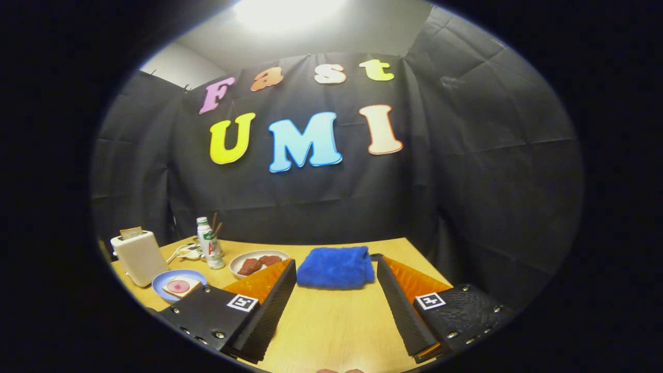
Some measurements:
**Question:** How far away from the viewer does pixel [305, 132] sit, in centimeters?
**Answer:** Its depth is about 62.1 centimeters.

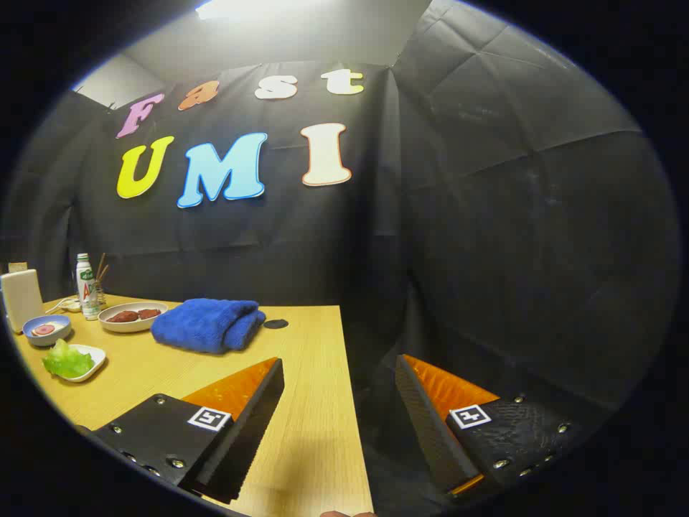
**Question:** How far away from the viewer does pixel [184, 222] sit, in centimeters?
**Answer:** Its depth is about 62.9 centimeters.

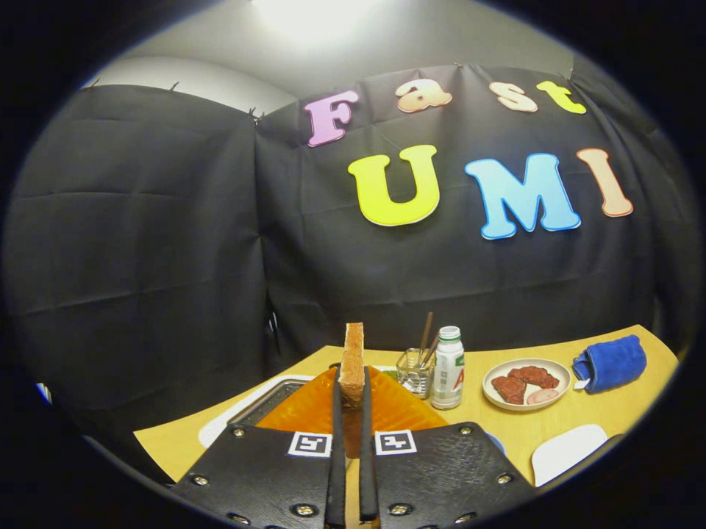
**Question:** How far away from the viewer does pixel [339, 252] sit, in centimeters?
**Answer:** Its depth is about 83.6 centimeters.

